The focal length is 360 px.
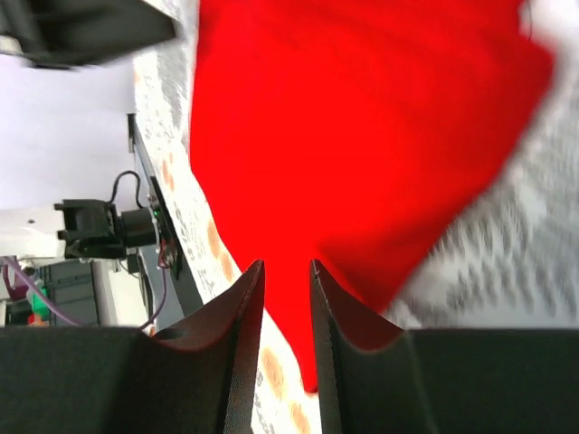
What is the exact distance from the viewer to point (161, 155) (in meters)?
0.536

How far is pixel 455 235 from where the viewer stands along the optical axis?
11.9cm

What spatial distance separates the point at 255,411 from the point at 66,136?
0.670m

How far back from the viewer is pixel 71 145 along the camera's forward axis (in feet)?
2.393

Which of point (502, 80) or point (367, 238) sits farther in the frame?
point (367, 238)

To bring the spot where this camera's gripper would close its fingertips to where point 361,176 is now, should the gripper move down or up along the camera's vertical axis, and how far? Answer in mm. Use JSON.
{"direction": "up", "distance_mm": 37}

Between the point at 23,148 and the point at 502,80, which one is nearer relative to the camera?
the point at 502,80

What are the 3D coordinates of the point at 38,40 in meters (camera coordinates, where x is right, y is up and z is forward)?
(-0.156, 0.112, 0.218)

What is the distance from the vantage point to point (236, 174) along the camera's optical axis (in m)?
0.250

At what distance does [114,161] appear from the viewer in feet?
2.625

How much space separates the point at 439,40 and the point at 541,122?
39 mm

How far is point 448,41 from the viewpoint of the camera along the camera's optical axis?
0.344 ft

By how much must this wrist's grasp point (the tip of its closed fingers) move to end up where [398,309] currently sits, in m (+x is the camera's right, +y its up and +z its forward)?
(0.047, -0.018, -0.002)

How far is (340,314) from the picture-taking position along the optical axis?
8.7 cm

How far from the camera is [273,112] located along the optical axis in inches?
7.83

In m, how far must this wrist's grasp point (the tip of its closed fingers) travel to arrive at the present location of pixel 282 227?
0.056

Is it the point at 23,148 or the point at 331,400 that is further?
the point at 23,148

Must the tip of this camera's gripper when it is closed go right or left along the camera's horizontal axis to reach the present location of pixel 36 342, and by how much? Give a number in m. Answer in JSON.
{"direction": "left", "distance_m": 0.023}

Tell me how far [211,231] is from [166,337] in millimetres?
302

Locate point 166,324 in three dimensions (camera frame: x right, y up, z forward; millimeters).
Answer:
(-240, -200, 686)

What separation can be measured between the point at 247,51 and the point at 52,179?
2.380 ft

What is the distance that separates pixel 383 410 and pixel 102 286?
9.104 ft

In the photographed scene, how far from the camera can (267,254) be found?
0.724 feet

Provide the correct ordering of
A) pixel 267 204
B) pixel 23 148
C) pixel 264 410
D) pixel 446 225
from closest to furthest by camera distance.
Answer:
pixel 446 225 → pixel 267 204 → pixel 264 410 → pixel 23 148

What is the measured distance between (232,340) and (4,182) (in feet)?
2.830

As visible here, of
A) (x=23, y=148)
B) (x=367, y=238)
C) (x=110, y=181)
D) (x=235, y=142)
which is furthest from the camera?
(x=110, y=181)

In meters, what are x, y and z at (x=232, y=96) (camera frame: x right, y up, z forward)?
(-0.040, 0.086, 0.245)
